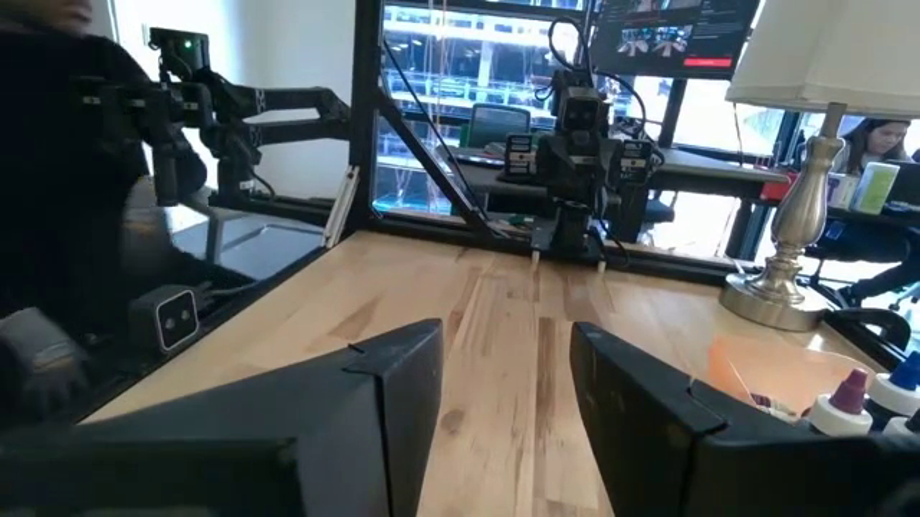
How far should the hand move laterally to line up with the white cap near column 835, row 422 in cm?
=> Probably 20.3 cm to the right.
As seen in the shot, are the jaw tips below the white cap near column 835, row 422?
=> No.
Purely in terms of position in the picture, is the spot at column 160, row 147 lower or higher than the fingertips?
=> In the picture, the spot at column 160, row 147 appears higher than the fingertips.
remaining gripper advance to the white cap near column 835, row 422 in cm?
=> Still 12.4 cm.
